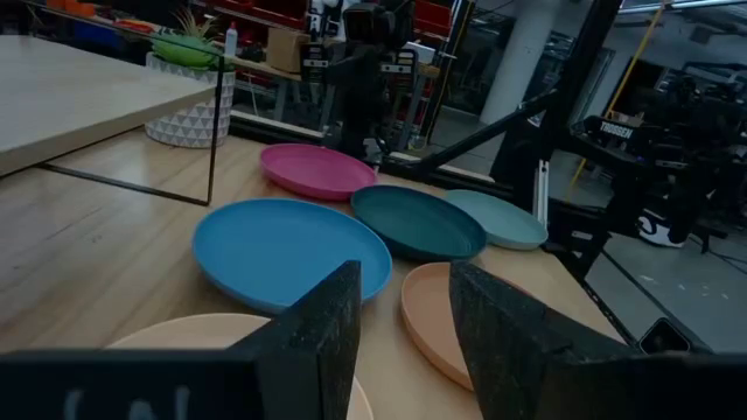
Which half of the photo, right or left, would you crop off to get rid of the part of the terracotta plate at (201, 331)? -> Left.
Does the right half of the photo contain more or less of the terracotta plate at (201, 331) than the left half? -> Less.
